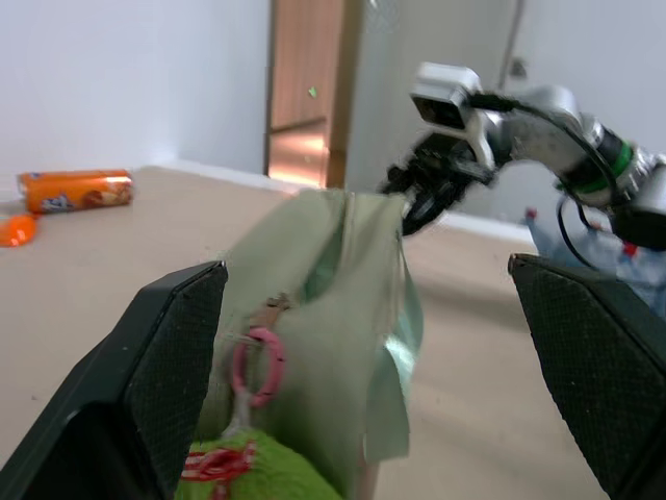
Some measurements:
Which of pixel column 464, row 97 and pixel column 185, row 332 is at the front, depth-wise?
pixel column 185, row 332
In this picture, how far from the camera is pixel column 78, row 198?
about 59.0 cm
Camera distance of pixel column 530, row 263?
about 9.4 cm
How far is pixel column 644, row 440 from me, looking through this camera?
about 6.1 cm
